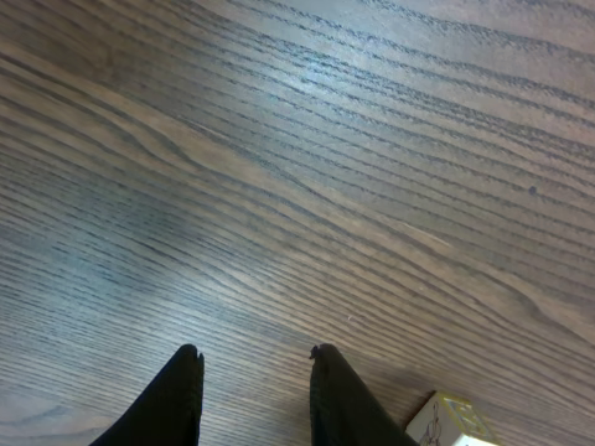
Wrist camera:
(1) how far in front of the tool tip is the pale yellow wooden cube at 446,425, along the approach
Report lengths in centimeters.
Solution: 7.3 centimeters
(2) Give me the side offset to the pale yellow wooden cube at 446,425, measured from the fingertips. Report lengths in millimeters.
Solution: 104 millimeters to the right
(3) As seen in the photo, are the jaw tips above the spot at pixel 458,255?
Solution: no
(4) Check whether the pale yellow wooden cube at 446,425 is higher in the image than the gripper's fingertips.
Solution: no
